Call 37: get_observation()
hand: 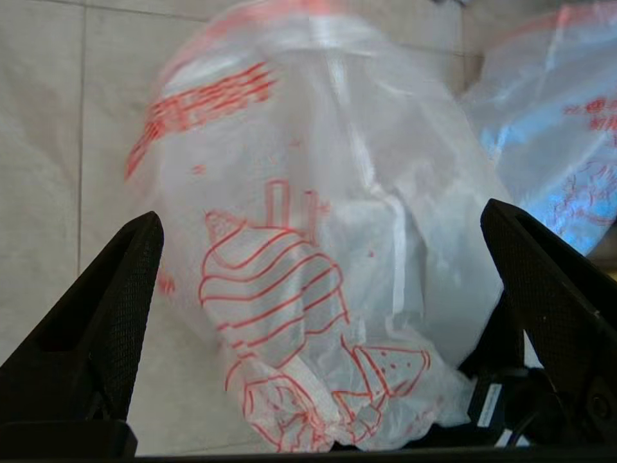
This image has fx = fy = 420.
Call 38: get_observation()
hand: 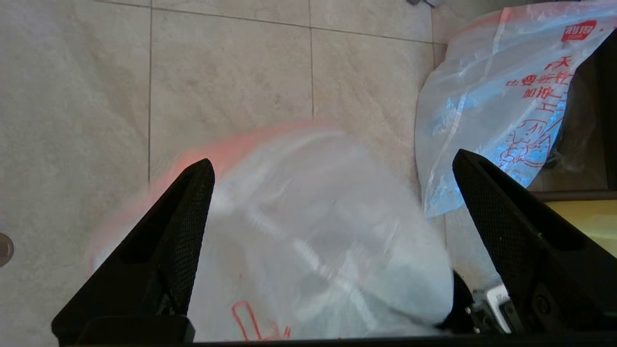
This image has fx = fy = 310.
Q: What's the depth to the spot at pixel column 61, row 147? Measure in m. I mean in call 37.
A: roughly 0.538 m
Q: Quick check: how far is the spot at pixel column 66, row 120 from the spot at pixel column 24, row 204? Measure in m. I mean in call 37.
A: roughly 0.122 m
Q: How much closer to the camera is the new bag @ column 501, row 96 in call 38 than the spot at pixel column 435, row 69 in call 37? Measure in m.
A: 0.168 m
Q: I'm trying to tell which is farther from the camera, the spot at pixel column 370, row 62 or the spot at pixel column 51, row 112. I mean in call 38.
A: the spot at pixel column 370, row 62
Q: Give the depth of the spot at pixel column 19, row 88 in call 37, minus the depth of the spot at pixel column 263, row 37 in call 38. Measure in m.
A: -0.114 m
